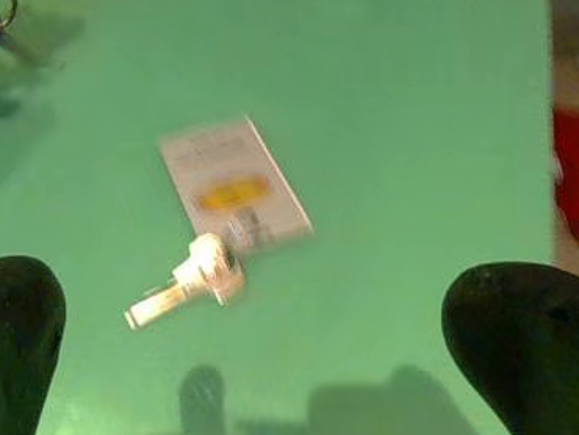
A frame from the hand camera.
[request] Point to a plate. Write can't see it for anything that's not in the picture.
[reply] can't see it
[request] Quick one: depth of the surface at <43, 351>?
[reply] 0.088 metres
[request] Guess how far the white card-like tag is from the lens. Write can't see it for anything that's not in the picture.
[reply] 0.282 metres
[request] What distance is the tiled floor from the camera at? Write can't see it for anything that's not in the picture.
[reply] can't see it
